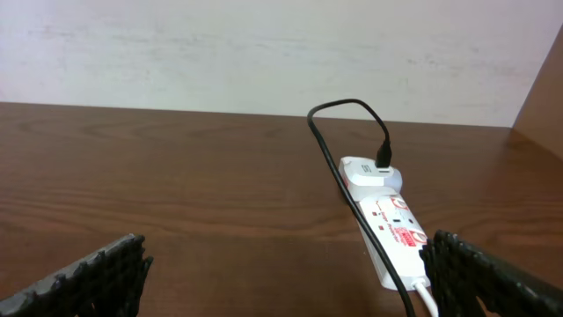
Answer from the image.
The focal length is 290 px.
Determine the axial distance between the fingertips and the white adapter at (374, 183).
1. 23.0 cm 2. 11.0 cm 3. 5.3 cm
1
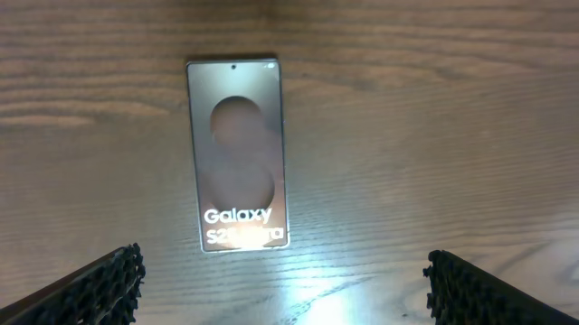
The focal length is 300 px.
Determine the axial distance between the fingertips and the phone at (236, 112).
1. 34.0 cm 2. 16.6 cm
2
